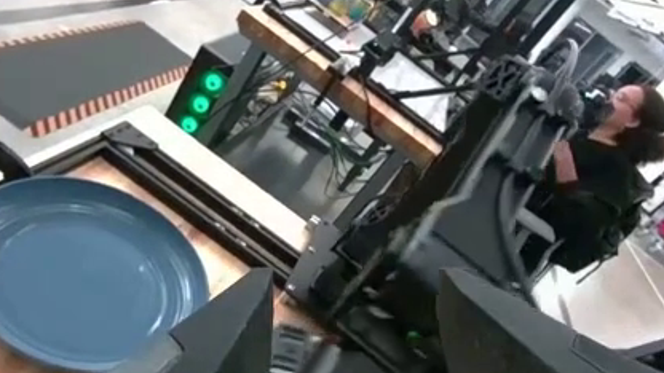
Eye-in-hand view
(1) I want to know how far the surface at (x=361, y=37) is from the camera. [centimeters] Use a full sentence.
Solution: The camera sees the surface at (x=361, y=37) at a depth of 212.4 cm.
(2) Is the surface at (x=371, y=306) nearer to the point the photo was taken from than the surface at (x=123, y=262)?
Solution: Yep
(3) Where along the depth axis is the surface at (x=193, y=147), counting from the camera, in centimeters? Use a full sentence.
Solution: The surface at (x=193, y=147) lies at roughly 82.9 cm from the camera.
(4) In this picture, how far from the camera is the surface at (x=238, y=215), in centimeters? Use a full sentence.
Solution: The z-distance from the camera to the surface at (x=238, y=215) is 74.3 cm.
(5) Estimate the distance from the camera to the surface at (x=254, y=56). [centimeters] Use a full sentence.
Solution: In this image, the depth of the surface at (x=254, y=56) is roughly 199.2 cm.
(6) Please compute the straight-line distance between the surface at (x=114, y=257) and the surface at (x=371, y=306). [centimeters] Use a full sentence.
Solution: The actual distance between the surface at (x=114, y=257) and the surface at (x=371, y=306) is close to 36.7 cm.
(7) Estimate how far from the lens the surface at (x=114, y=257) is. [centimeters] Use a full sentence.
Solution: The estimated depth of the surface at (x=114, y=257) from the camera is 57.0 cm.
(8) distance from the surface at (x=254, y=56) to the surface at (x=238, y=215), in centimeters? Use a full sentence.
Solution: Measured point to point, the surface at (x=254, y=56) and the surface at (x=238, y=215) are 137.0 cm apart.
